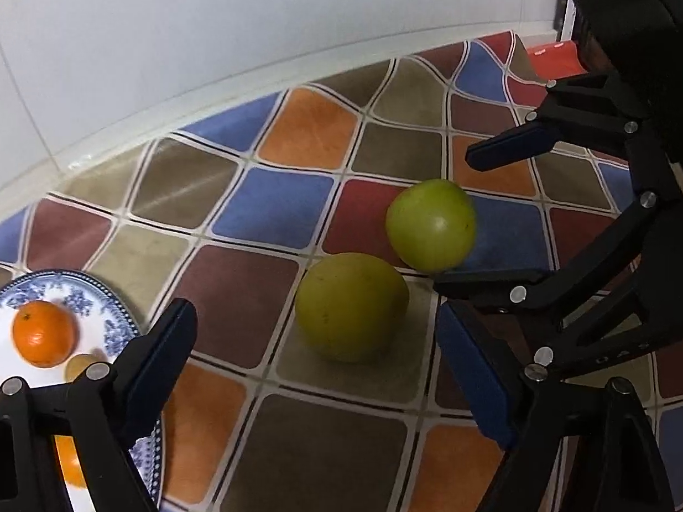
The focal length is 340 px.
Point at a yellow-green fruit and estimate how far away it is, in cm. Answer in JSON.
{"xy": [352, 306], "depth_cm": 12.7}
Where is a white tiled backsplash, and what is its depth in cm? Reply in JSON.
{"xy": [236, 18], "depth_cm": 22.4}
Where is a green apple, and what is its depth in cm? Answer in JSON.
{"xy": [431, 225], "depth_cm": 15.7}
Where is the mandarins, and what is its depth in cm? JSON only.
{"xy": [42, 333], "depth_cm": 13.5}
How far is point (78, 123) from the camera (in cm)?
20.5
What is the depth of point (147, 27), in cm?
19.3
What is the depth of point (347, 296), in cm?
12.8
